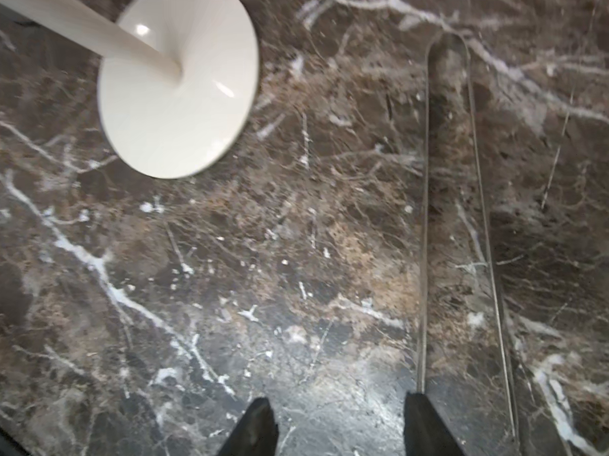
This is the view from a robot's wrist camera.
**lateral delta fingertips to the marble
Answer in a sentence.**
The lateral offset of the marble from the gripper fingertips is 0.172 metres to the left.

